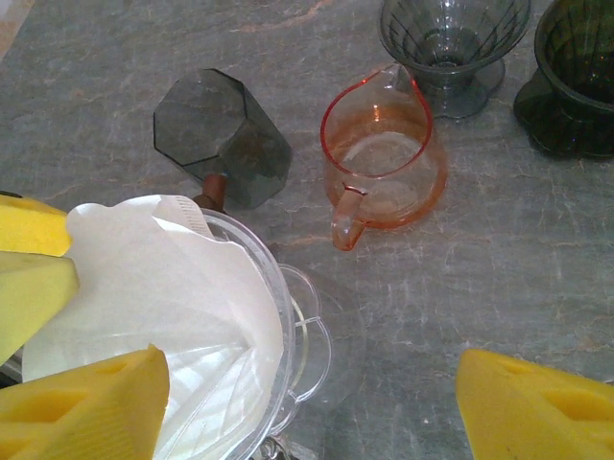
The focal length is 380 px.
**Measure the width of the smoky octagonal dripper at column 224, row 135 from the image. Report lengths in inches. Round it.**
3 inches

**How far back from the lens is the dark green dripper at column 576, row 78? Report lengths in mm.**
286 millimeters

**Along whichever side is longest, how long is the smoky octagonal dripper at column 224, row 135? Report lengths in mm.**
123 millimeters

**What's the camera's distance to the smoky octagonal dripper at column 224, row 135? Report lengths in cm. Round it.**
27 centimeters

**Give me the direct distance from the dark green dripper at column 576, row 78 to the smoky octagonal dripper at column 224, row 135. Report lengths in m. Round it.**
0.27 meters

